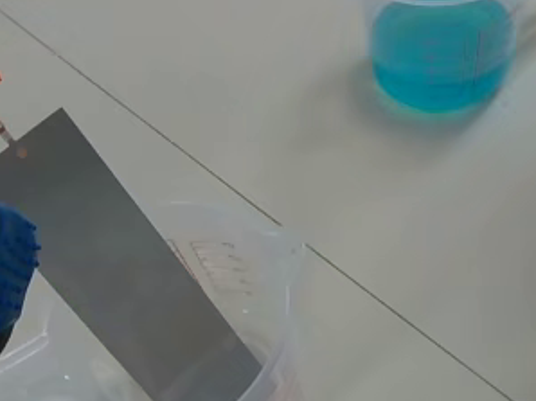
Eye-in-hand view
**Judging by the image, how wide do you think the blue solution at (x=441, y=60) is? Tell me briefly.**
To grasp the blue solution at (x=441, y=60), the gripper must open about 0.069 meters.

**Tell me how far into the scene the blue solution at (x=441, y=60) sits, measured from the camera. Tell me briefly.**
The blue solution at (x=441, y=60) is at a depth of 0.350 meters.

